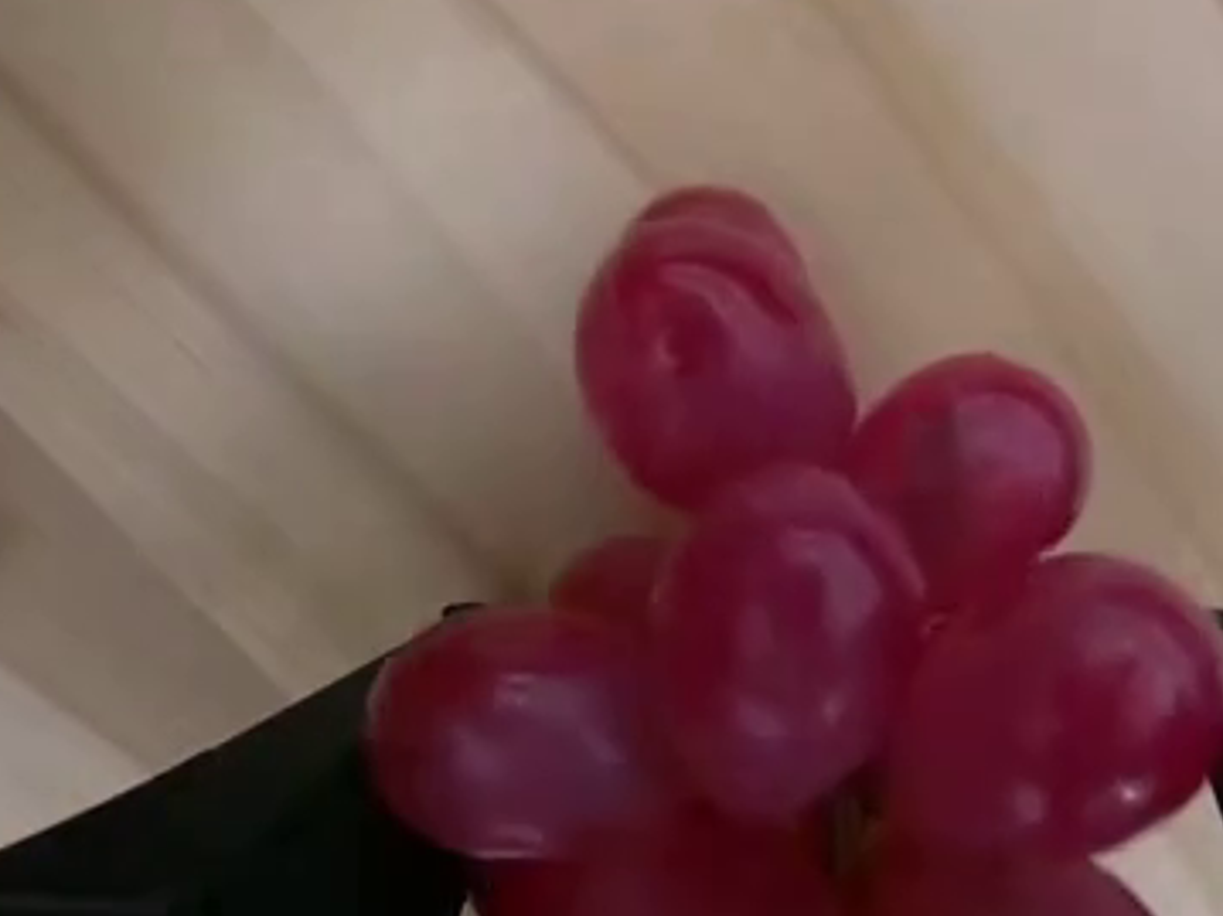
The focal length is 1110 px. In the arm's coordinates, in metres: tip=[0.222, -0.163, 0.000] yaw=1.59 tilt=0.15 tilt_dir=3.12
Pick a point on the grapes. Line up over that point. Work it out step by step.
Grapes: at (802, 658)
Where the gripper would land: (862, 645)
Error right in the picture ~ -0.008 m
Error up in the picture ~ 0.013 m
Picture right, in the arm's axes = (cos(yaw), sin(yaw)) = (cos(1.59), sin(1.59)) = (-0.019, 1.000)
Picture up, in the arm's axes = (-sin(yaw), cos(yaw)) = (-1.000, -0.019)
Move = error right * picture right + error up * picture up = -0.008 * (-0.019, 1.000) + 0.013 * (-1.000, -0.019) = (-0.013, -0.008) m
Goal = tip + move = (0.222, -0.163) + (-0.013, -0.008) = (0.209, -0.171) m
Distance to move = sqrt((-0.013)**2 + (-0.008)**2) = 0.015 m
Lined up before moving (within 0.02 m)? 0.015 < 0.02, so yes
